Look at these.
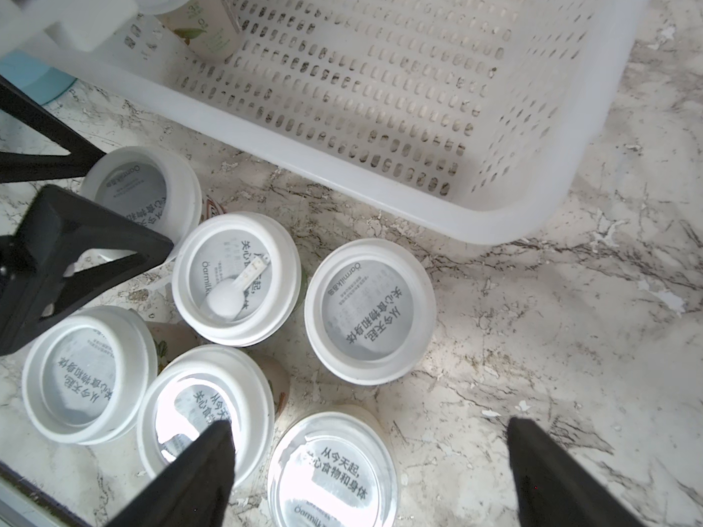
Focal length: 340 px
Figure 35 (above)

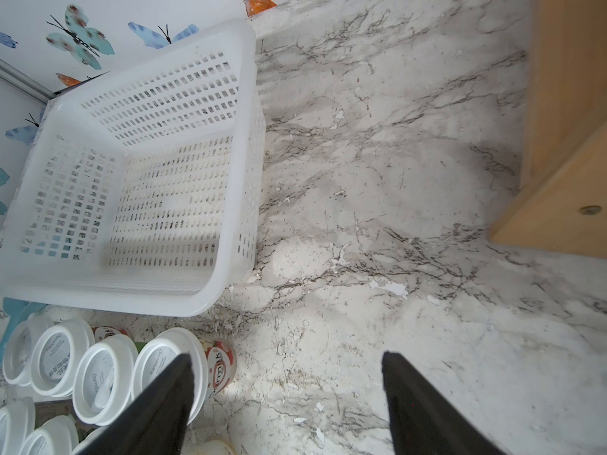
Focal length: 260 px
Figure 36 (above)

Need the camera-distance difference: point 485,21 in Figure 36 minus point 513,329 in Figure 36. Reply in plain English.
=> Point 485,21 in Figure 36 is 6.9 cm farther back.
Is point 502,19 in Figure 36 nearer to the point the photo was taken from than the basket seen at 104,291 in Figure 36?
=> no
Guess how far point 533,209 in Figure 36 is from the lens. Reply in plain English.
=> Looks like 16.7 cm.
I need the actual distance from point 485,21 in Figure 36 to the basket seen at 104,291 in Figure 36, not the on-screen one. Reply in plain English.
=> Best guess: 44.4 cm.
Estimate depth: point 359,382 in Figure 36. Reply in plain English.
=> Roughly 22.6 cm from the viewpoint.
